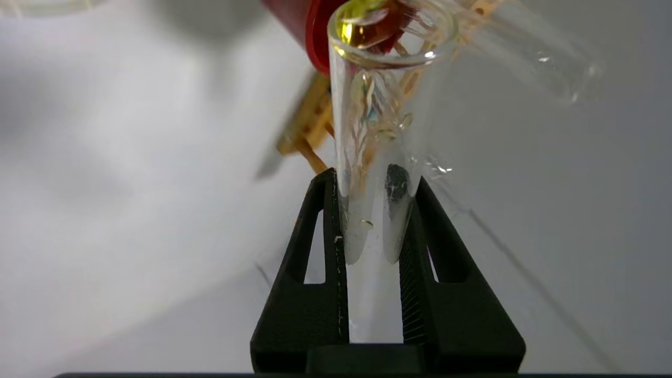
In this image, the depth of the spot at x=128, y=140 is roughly ten inches.
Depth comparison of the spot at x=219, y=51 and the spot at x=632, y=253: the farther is the spot at x=632, y=253.
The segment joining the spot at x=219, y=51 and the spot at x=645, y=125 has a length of seventeen inches.
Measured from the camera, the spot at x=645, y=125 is fourteen inches away.
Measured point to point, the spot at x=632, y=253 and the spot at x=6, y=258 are twenty-four inches apart.
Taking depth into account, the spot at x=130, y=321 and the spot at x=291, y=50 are twenty inches apart.
